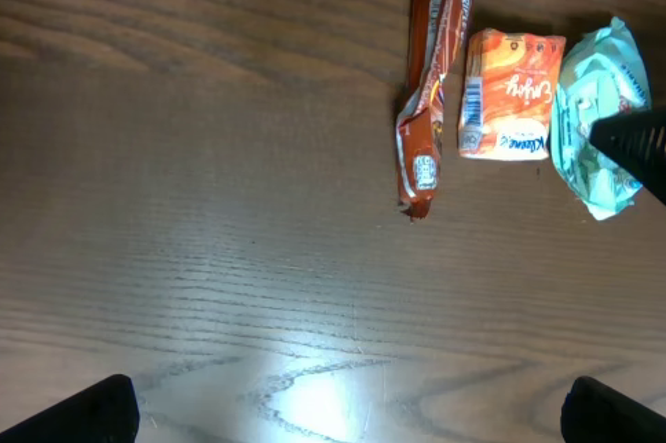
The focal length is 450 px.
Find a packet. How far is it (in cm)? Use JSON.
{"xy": [512, 74], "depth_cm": 25.8}
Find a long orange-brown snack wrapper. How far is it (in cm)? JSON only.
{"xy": [438, 22], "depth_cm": 24.6}
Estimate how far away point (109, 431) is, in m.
0.085
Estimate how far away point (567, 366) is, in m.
0.347
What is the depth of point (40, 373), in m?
0.293
